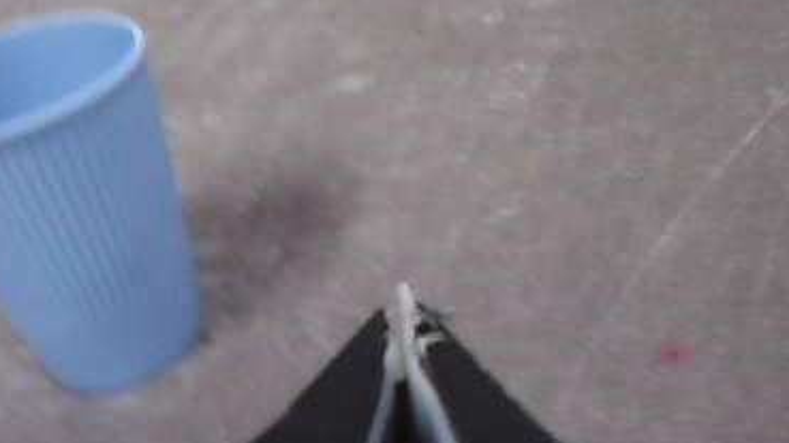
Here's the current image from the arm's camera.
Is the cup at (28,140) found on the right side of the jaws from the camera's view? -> no
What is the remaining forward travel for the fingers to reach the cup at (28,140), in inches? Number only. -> 5.3
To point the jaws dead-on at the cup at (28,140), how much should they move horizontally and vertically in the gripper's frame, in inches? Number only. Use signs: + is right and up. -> (-4.1, -0.9)
